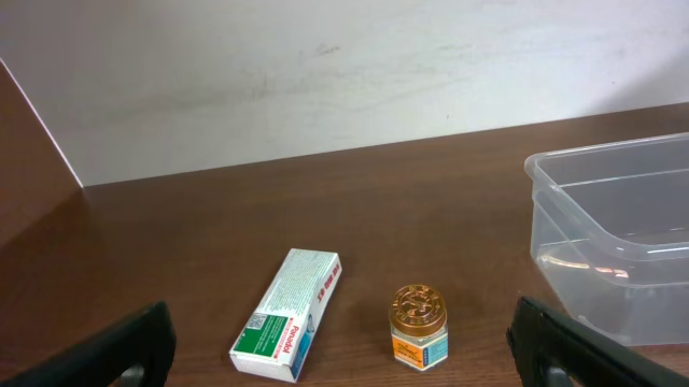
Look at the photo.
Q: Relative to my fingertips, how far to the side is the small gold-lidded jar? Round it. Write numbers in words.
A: right two inches
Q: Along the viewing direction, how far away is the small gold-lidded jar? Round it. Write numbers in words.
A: nine inches
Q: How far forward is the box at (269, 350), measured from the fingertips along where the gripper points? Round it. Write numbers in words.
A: four inches
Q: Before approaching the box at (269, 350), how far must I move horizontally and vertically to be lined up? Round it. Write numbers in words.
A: left two inches, down six inches
